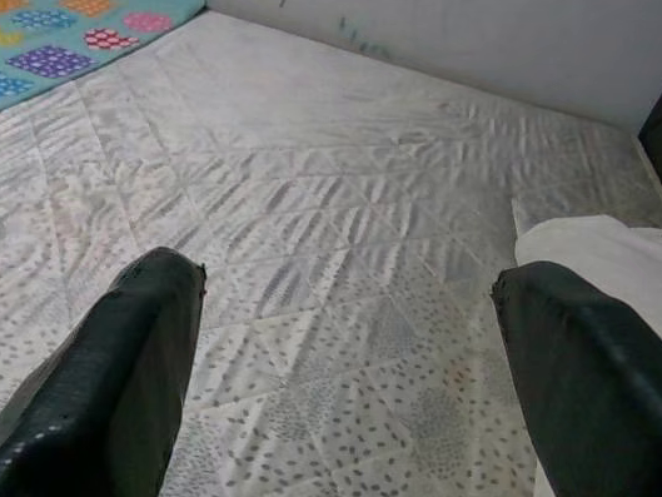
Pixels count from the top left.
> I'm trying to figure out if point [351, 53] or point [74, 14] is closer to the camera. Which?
point [74, 14]
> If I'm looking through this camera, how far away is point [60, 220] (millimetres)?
658 mm
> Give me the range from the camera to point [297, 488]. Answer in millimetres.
455 mm
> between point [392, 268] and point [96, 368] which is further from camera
point [392, 268]
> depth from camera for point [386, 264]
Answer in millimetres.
727 mm
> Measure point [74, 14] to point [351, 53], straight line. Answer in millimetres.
690 mm
